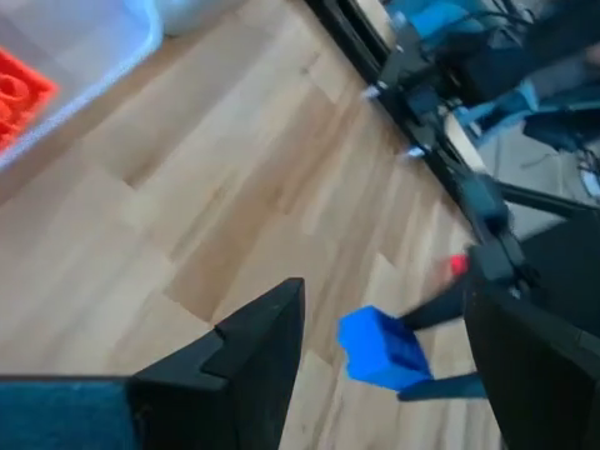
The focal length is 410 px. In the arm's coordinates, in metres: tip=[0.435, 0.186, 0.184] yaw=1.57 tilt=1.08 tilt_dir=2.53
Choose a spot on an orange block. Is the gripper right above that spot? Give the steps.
Orange block: pixel (4, 93)
Going straight down, the gripper lands at: (120, 365)
Offset right in the image: about -0.095 m
Offset up in the image: about 0.121 m
Image right, in the arm's axes = (cos(yaw), sin(yaw)) = (cos(1.57), sin(1.57)) = (0.001, 1.000)
Image up, in the arm's axes = (-sin(yaw), cos(yaw)) = (-1.000, 0.001)
Move = offset right * image right + offset up * image up = -0.095 * (0.001, 1.000) + 0.121 * (-1.000, 0.001) = (-0.121, -0.095) m
New position = tip + move = (0.435, 0.186) + (-0.121, -0.095) = (0.314, 0.091) m
Length of the move = sqrt((-0.121)^2 + (-0.095)^2) = 0.154 m
Lined up (within 0.02 m)? 0.154 >= 0.02, so no
